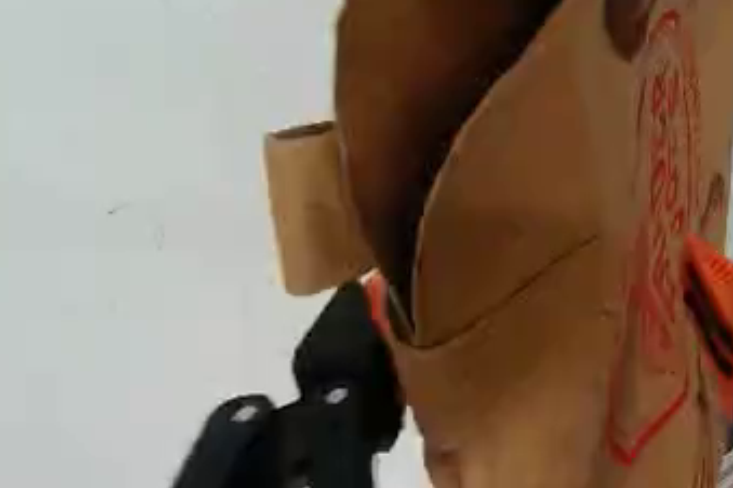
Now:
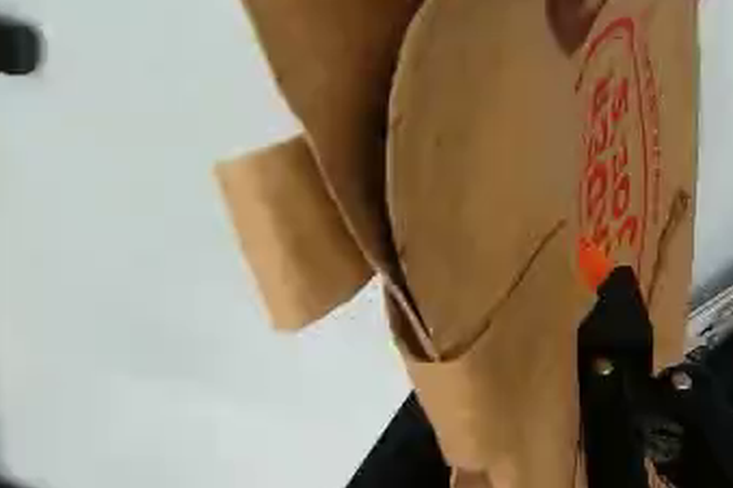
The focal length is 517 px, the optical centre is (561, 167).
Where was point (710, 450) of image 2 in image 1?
on the gripper
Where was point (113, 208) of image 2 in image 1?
out of view
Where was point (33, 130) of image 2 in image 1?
out of view
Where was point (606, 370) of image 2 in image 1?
on the gripper
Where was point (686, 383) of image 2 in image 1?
on the gripper
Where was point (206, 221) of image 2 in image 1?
out of view
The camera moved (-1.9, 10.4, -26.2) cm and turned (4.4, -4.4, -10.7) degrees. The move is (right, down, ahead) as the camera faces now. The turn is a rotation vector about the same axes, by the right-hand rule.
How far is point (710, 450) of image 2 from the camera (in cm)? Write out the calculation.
Match in image 1: it moves with the camera, so can't triangulate
Depth: about 10.8 cm
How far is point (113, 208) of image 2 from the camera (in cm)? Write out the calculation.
Match in image 1: out of view, so can't triangulate
Depth: about 74.0 cm
